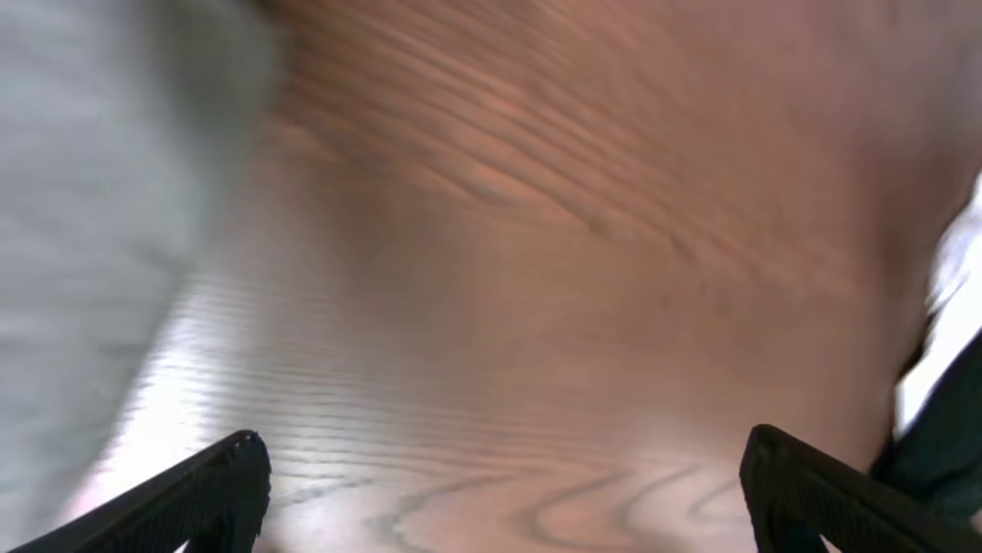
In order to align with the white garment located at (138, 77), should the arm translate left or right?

left

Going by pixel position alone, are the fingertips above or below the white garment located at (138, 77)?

below

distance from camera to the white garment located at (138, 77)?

0.211 meters

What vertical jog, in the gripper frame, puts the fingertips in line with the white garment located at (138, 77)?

up 0.056 meters

